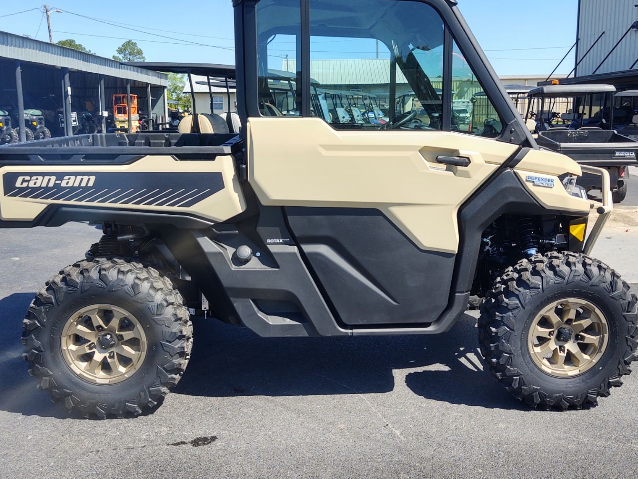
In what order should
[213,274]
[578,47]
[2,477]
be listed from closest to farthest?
[2,477]
[213,274]
[578,47]

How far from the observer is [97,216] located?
3.56 meters

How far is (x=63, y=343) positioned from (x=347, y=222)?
5.84ft

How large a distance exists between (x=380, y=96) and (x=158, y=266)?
175cm

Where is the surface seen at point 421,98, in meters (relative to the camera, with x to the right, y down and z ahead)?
(0.59, -0.81, 3.54)

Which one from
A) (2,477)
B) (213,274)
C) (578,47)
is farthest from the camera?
(578,47)

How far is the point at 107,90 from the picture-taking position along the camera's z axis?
40054 millimetres

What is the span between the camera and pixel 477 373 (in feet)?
14.2

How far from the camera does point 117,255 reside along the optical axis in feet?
12.8

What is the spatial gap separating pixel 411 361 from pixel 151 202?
221 cm

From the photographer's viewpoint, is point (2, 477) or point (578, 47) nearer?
point (2, 477)

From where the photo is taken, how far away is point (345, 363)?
177 inches

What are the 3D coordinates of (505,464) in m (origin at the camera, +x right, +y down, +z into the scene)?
(0.95, 1.14, 3.23)

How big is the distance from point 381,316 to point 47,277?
4.30 meters

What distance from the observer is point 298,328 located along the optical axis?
370 cm

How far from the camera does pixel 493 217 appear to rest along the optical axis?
3617 millimetres

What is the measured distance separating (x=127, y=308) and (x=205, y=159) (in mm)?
962

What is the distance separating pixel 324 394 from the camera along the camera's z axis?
402 cm

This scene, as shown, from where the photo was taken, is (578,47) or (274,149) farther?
(578,47)

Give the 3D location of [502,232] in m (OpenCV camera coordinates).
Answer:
(1.23, -0.05, 4.18)

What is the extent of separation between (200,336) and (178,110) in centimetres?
3082

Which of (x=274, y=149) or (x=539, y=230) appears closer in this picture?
(x=274, y=149)

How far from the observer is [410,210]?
354cm
